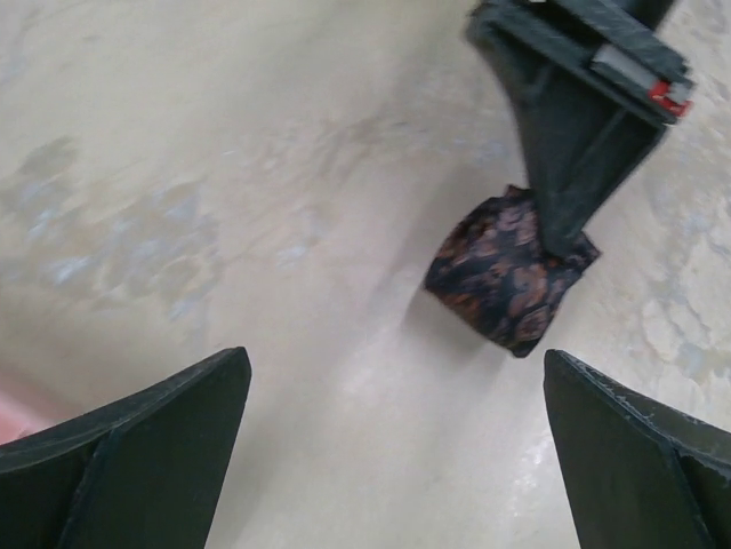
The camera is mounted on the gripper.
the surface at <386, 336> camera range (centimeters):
31.2
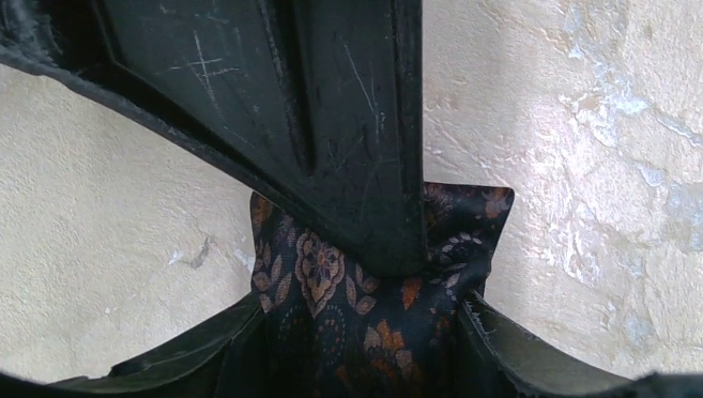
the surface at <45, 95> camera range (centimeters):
16.4
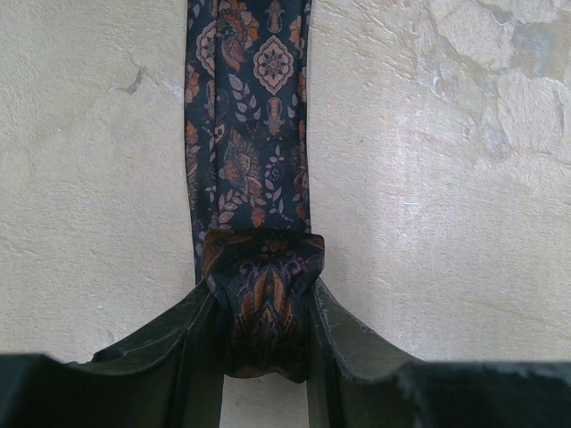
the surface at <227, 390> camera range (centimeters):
9.0
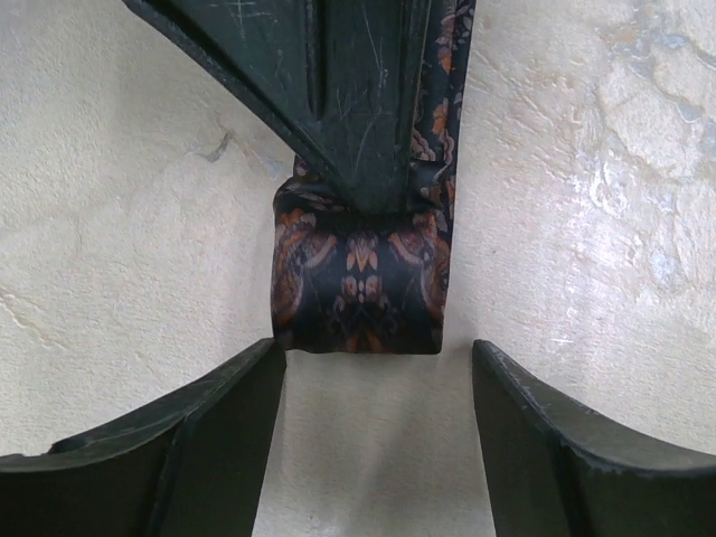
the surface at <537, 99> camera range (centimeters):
15.8
